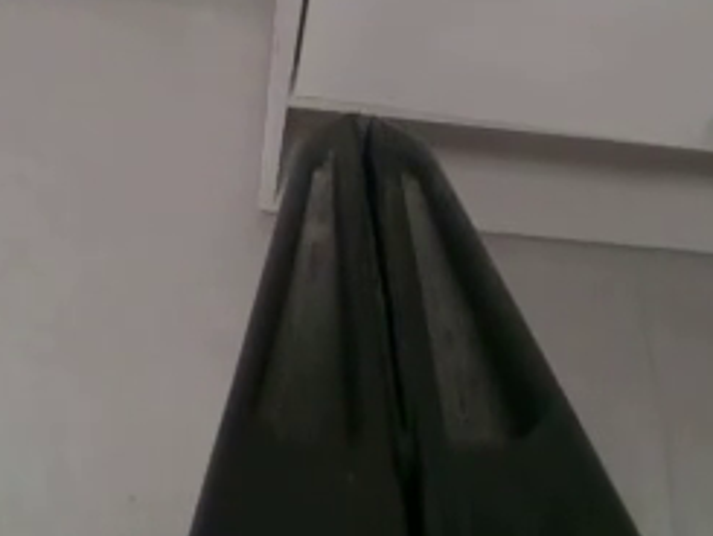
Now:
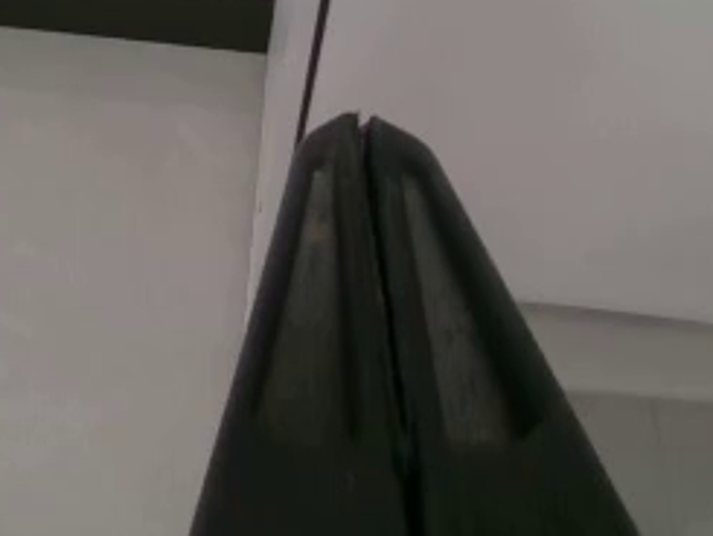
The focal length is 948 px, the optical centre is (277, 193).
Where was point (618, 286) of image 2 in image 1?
[597, 111]
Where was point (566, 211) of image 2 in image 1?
[548, 25]
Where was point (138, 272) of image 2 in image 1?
[163, 137]
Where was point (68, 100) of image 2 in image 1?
out of view
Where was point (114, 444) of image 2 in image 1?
[145, 280]
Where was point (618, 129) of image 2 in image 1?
out of view
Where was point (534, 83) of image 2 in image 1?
out of view
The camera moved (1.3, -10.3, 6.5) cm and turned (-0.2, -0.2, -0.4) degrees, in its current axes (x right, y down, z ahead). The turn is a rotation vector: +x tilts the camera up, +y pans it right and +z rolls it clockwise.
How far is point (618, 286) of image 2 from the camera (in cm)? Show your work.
In image 1: (597, 111)
Lens distortion: small
With the camera's turn undone = (597, 111) rotated by (0.2, 0.2, 0.4) degrees = (601, 110)
Disparity in y = 110 - 286 = -176 px
Pixels from centre = 110 - 193 = -83 px
Depth = (focal length × move down - pixels from centre × move ahead) / disparity = (948 × (-10.3) - (-83) × 6.5) / (-176) = (-9764.4 - (-539.5)) / (-176) = -9224.9 / (-176) = 52.4 cm
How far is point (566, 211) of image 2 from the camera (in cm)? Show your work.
In image 1: (548, 25)
Lens distortion: small
With the camera's turn undone = (548, 25) rotated by (0.2, 0.2, 0.4) degrees = (553, 23)
Disparity in y = 23 - 211 = -188 px
Pixels from centre = 23 - 193 = -170 px
Depth = (focal length × move down - pixels from centre × move ahead) / disparity = (948 × (-10.3) - (-170) × 6.5) / (-188) = (-9764.4 - (-1105)) / (-188) = -8659.4 / (-188) = 46.1 cm
